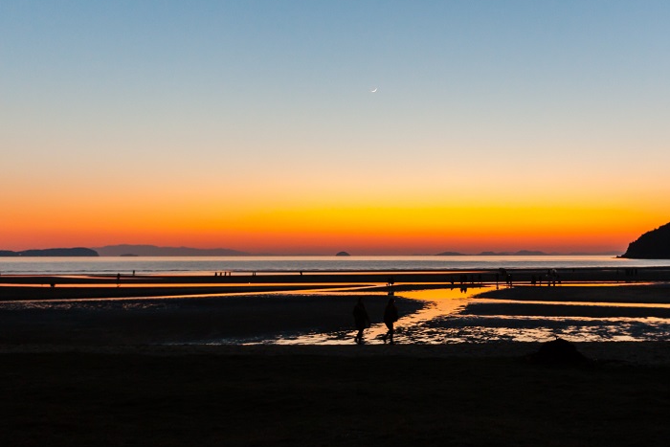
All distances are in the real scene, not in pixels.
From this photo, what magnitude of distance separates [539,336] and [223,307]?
27089 mm

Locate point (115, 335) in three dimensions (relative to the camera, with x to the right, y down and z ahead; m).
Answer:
(-9.75, 4.97, 36.84)

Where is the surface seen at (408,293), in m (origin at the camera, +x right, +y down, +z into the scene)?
(6.43, 6.05, 68.01)

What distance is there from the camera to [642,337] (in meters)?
30.9

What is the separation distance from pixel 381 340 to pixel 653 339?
35.5ft

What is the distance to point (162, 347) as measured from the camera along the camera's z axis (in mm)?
28275

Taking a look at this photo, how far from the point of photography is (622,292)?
64647 millimetres

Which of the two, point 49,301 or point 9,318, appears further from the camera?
point 49,301

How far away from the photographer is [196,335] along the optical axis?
36093 mm

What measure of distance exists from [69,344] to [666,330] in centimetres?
2521

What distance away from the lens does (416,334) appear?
33.6m

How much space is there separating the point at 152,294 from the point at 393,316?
4637 cm

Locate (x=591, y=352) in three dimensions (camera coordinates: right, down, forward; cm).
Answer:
(814, 411, 2425)

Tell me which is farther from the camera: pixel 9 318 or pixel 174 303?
pixel 174 303

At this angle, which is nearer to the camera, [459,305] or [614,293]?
[459,305]

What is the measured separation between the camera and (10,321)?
45562mm

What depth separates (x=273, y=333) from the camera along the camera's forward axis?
35727mm

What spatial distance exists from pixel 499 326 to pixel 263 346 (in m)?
12.6

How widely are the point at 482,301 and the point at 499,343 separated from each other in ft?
84.9

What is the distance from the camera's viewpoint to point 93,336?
120 ft

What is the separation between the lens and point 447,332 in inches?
1342
